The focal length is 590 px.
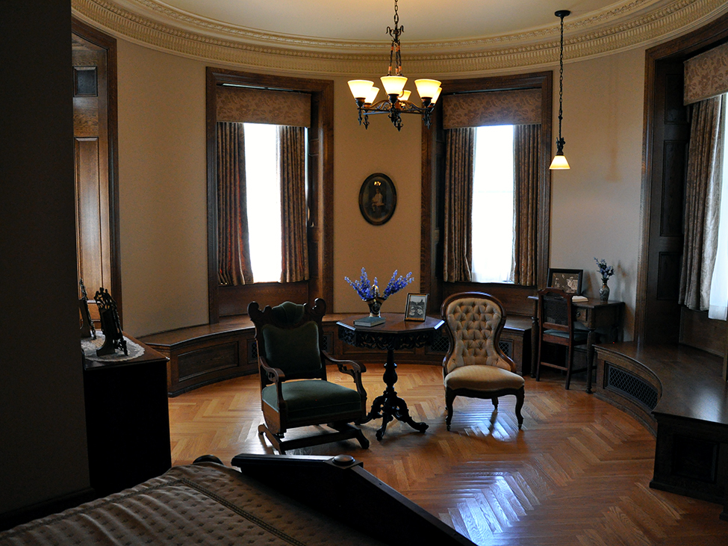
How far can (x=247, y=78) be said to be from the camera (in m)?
6.53

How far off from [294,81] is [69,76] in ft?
13.9

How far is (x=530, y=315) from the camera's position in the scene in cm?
688

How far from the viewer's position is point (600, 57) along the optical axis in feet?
19.7

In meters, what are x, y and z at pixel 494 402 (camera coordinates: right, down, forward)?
(1.08, 1.07, 4.91)

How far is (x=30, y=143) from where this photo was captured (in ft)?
8.72

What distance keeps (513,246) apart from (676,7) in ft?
9.32

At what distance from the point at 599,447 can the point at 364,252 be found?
142 inches

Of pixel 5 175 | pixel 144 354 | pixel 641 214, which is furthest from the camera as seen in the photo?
pixel 641 214

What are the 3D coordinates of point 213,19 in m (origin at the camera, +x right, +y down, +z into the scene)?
(-1.49, -2.50, 5.88)

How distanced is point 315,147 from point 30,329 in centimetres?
478

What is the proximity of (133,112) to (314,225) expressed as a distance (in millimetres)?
2386

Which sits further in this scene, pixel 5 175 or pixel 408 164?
pixel 408 164

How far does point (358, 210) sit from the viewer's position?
7.06 meters

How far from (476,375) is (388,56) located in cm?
394

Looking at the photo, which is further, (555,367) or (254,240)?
(254,240)

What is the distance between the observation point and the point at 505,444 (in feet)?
14.5

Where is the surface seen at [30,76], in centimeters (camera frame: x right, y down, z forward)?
(-149, -88, 265)

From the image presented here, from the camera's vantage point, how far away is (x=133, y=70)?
562 centimetres

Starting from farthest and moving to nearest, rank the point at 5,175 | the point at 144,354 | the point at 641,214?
1. the point at 641,214
2. the point at 144,354
3. the point at 5,175

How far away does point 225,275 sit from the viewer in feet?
22.3

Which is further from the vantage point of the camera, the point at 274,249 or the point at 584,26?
the point at 274,249

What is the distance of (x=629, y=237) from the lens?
5791mm
